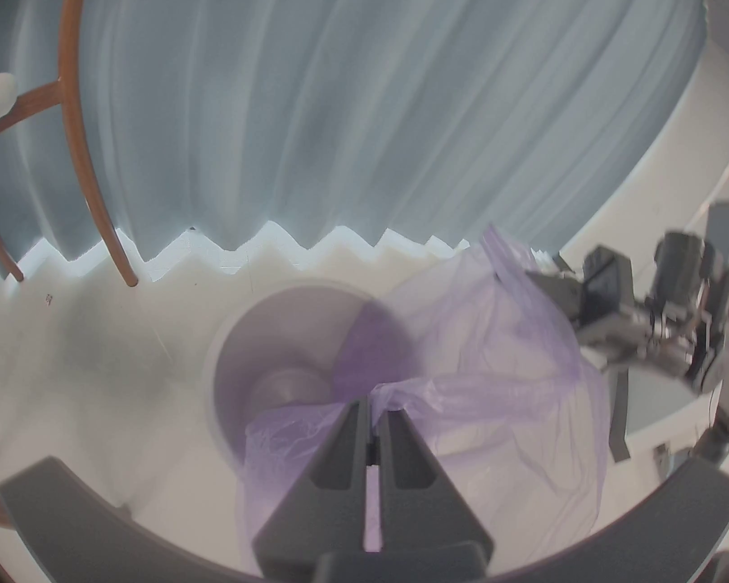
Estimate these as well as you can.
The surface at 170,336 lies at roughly 34.9 cm from the camera.
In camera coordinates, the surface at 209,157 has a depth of 31.8 cm.
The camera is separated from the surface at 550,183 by 72.5 cm.
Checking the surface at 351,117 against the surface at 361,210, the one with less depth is the surface at 351,117.
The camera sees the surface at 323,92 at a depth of 33.0 cm.
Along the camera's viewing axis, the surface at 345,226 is 68.1 cm out.
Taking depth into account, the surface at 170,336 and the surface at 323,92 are 52.8 cm apart.
